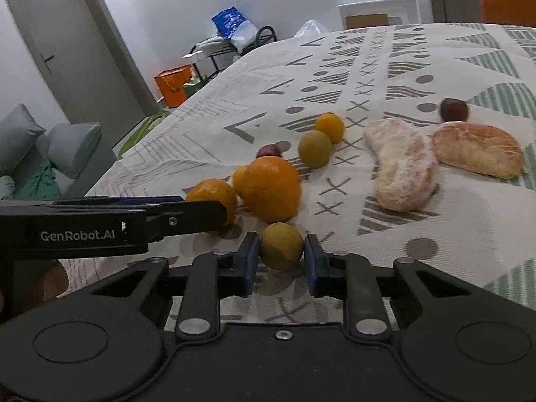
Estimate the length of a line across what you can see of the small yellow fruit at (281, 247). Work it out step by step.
Actual size: about 2.2 cm
Endpoints: (281, 222), (281, 271)
Size in pixels = 271 - 222 = 49 px
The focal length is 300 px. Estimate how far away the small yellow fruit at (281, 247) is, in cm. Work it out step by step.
Depth = focal length * actual size / size in pixels = 300 * 2.2 / 49 = 13.5 cm
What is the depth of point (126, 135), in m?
2.53
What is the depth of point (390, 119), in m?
0.22
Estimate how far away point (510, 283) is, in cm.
11.1
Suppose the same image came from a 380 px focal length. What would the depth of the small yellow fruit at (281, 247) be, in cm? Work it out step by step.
Depth = focal length * actual size / size in pixels = 380 * 2.2 / 49 = 17.1 cm
